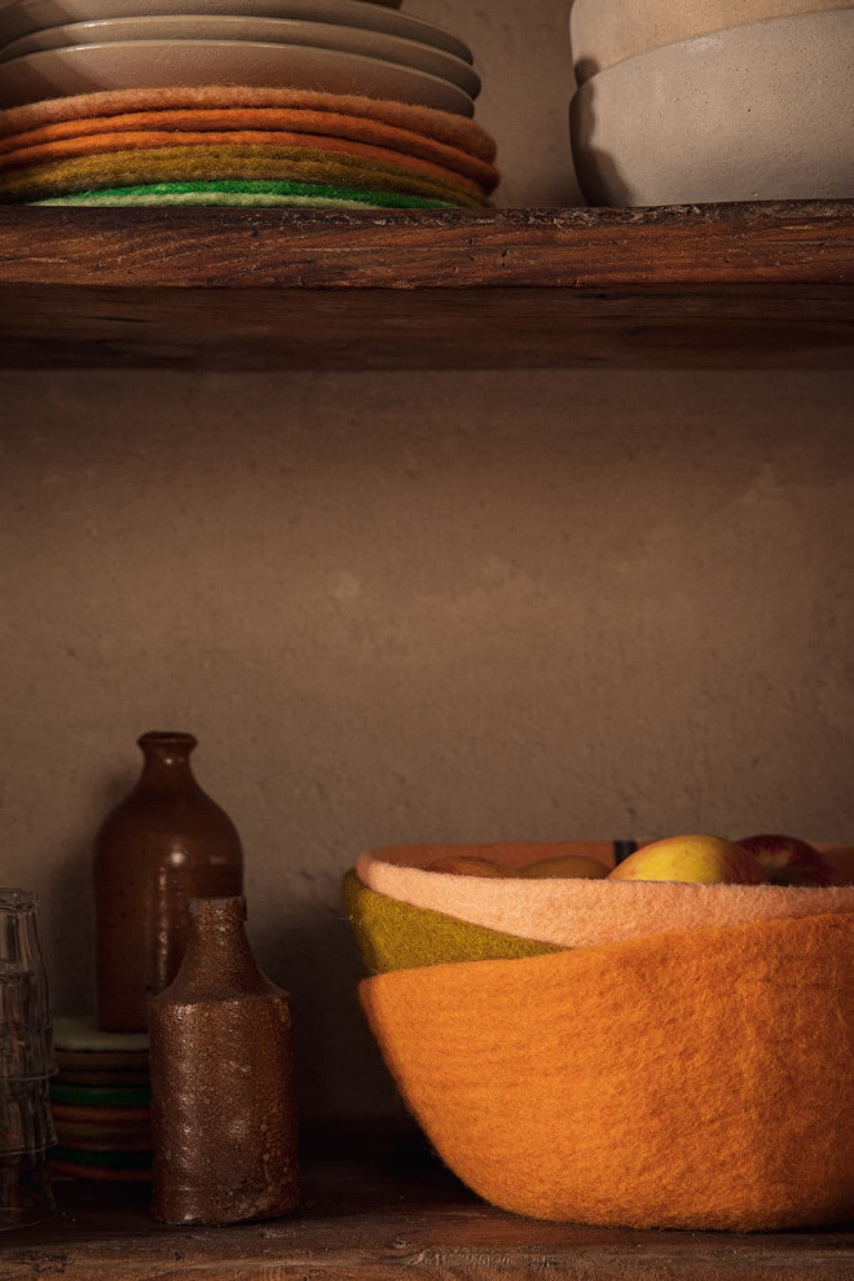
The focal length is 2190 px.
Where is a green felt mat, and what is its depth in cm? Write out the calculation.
Pixel: (245, 194)
Opposite edges: (31, 202), (450, 206)
Span in the image = sqrt((450 - 31)^2 + (206 - 202)^2) = 419 px
Real span ≈ 20.1 cm
Distance from the camera = focal length * real span / span in the image = 2190 * 20.1 / 419 = 105.1 cm
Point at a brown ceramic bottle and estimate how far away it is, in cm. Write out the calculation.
Pixel: (221, 1082)
Opposite edges: (219, 901), (224, 1222)
Span in the image = sqrt((224 - 219)^2 + (1222 - 901)^2) = 321 px
Real span ≈ 15.4 cm
Distance from the camera = focal length * real span / span in the image = 2190 * 15.4 / 321 = 105.1 cm
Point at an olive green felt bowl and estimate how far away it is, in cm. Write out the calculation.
Pixel: (423, 933)
Opposite edges: (348, 918), (560, 949)
Span in the image = sqrt((560 - 348)^2 + (949 - 918)^2) = 214 px
Real span ≈ 10.2 cm
Distance from the camera = focal length * real span / span in the image = 2190 * 10.2 / 214 = 104.4 cm
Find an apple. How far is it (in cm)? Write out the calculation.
Pixel: (691, 862)
Opposite edges: (617, 863), (761, 864)
Span in the image = sqrt((761 - 617)^2 + (864 - 863)^2) = 144 px
Real span ≈ 6.9 cm
Distance from the camera = focal length * real span / span in the image = 2190 * 6.9 / 144 = 104.9 cm
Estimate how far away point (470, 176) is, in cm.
112.9
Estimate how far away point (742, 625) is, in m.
1.300
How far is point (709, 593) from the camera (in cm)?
130.0
